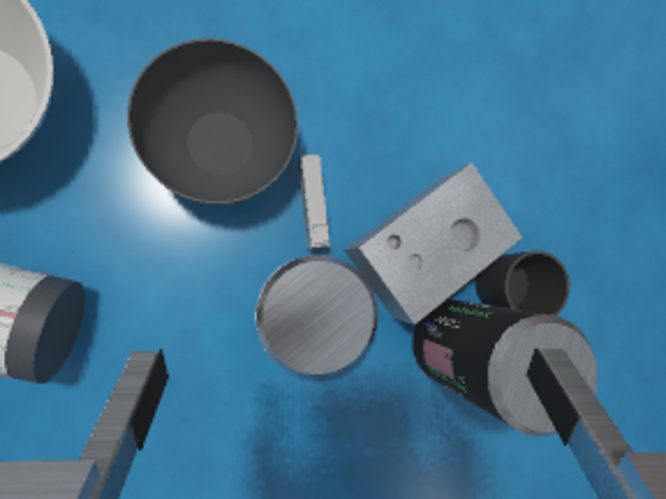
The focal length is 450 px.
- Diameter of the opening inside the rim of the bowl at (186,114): 3.9 inches
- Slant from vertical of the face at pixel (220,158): 90°
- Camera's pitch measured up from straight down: 11°
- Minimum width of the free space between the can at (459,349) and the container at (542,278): 0.2 inches
